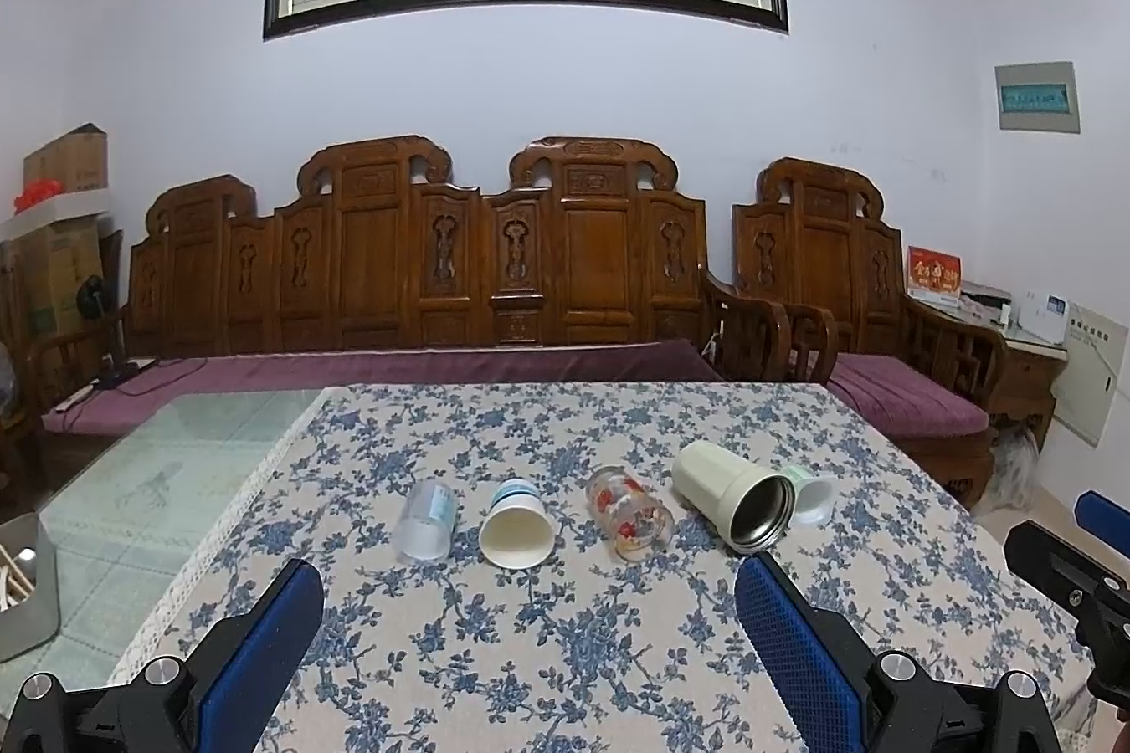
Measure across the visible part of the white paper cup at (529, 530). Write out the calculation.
Actual size ≈ 7.1 cm
Edges: (486, 513), (555, 541)
Apparent size = √((555 − 486)² + (541 − 513)²) = 74 px
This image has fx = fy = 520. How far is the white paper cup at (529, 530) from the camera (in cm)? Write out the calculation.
Distance from the camera = focal length × actual size ÷ apparent size = 520 × 7.1 ÷ 74 = 49.9 cm
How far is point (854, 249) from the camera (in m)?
1.466
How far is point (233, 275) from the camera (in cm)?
152.7
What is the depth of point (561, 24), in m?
1.298
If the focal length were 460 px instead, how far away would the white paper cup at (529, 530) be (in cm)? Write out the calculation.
Distance from the camera = focal length × actual size ÷ apparent size = 460 × 7.1 ÷ 74 = 44.1 cm
